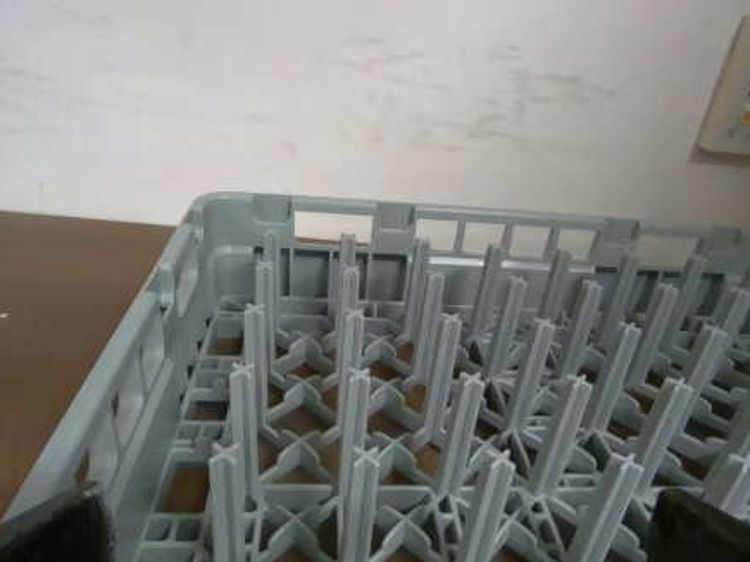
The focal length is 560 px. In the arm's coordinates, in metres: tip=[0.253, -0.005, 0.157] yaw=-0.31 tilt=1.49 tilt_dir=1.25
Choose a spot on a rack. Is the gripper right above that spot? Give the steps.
Rack: pixel (523, 516)
Spot straight below the gripper: below the picture
Offset right in the picture ≈ 0.091 m
Offset up in the picture ≈ 0.138 m
Picture right, in the arm's axes = (cos(yaw), sin(yaw)) = (cos(-0.31), sin(-0.31)) = (0.952, -0.305)
Picture up, in the arm's axes = (-sin(yaw), cos(yaw)) = (0.305, 0.952)
Move = offset right × picture right + offset up × picture up = 0.091 × (0.952, -0.305) + 0.138 × (0.305, 0.952) = (0.129, 0.104) m
Goal = tip + move = (0.253, -0.005) + (0.129, 0.104) = (0.382, 0.099) m
Distance to move = √(0.129² + 0.104²) = 0.166 m
Lined up (within 0.02 m)? 0.166 ≥ 0.02, so no
